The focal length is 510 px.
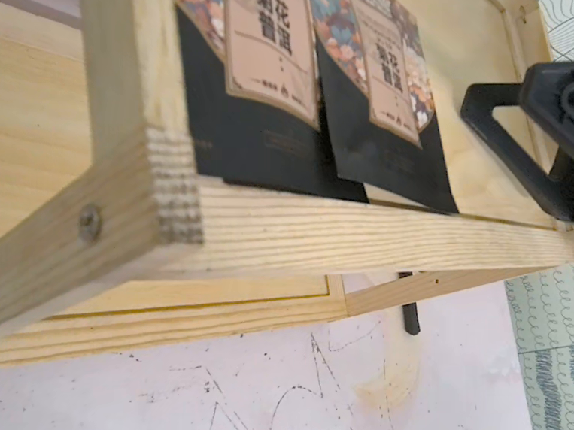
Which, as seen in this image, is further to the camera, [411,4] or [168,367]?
[168,367]

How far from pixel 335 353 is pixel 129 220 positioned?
0.375m

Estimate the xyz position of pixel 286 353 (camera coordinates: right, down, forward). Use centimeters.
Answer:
(0.1, 10.4, 40.3)

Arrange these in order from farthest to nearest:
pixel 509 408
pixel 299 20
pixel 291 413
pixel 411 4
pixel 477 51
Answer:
1. pixel 509 408
2. pixel 291 413
3. pixel 477 51
4. pixel 411 4
5. pixel 299 20

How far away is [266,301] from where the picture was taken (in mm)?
373

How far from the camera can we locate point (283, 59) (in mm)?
139

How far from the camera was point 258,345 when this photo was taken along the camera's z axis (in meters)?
0.386

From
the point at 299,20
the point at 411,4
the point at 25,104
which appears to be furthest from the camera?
the point at 25,104

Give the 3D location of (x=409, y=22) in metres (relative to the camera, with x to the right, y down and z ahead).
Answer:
(0.054, -0.077, 0.217)

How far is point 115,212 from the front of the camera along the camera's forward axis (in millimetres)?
93

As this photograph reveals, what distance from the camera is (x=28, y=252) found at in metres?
0.119

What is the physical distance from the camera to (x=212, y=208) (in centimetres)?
11.4

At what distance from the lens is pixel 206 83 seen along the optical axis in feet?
0.386

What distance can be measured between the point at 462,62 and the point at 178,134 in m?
0.200

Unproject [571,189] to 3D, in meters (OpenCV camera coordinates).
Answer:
(0.141, -0.012, 0.234)

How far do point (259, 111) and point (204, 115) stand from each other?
16 millimetres

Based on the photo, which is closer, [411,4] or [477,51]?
[411,4]

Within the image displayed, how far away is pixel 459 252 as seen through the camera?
19.2 cm

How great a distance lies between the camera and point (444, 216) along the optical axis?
0.622ft

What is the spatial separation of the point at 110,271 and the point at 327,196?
0.215 ft

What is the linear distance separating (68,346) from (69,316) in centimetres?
1.5

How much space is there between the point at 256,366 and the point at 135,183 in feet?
1.018

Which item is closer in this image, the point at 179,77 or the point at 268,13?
the point at 179,77
